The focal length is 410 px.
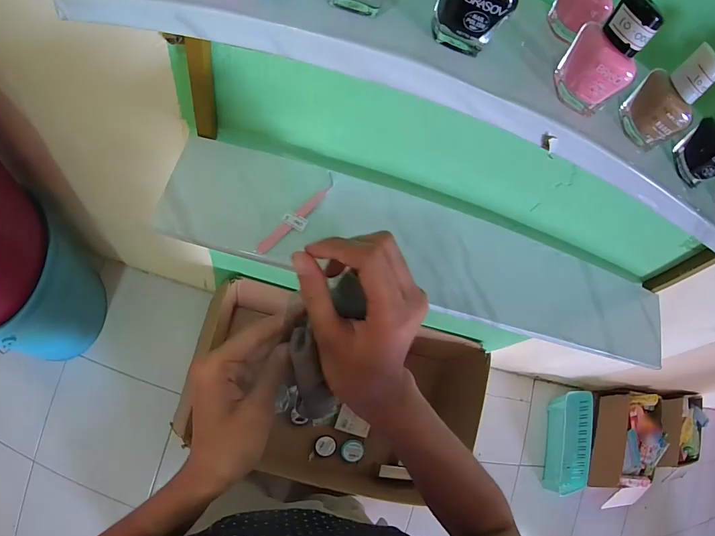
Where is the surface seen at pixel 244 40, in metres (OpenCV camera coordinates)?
(-0.037, -0.082, 0.128)

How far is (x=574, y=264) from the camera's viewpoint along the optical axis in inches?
16.54

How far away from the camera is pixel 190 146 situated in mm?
352

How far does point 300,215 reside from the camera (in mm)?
348

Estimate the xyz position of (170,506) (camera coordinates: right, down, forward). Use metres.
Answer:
(-0.113, 0.161, 0.219)

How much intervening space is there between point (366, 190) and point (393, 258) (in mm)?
162

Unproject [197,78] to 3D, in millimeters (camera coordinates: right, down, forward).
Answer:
(-123, -153, 287)

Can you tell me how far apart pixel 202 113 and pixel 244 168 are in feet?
0.209

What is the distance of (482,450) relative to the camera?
993mm

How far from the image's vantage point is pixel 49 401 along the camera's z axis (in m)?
0.743

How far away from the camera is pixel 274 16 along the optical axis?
12.5 centimetres

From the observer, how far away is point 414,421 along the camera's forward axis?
280mm

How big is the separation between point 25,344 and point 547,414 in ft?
4.265

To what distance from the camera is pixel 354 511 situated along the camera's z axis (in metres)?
0.605

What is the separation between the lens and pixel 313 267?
228mm
